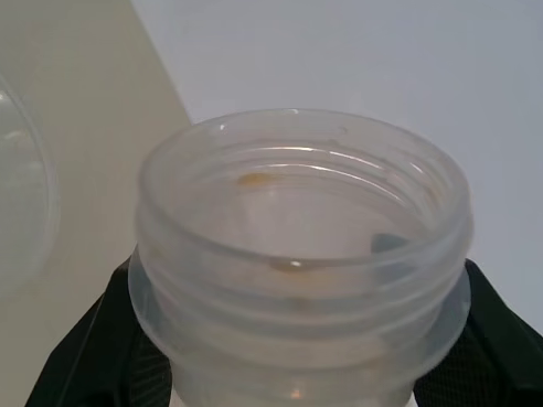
Range to the spot at pixel (177,347)? Answer in a sentence. Answer: The spot at pixel (177,347) sits about 2.6 inches away.
What's the camera's distance to the spot at pixel (459,316)? Answer in a sentence. Answer: It's about 2.7 inches away.
how far is the spot at pixel (106,343) from the spot at pixel (459,316) in real life
Answer in a sentence. Answer: I'd say 2.1 inches.
How far off is the spot at pixel (105,333) from whoever took this picture? Tell me briefly. Answer: 2.5 inches.
More than 5 inches between the camera and the spot at pixel (106,343)? Answer: No
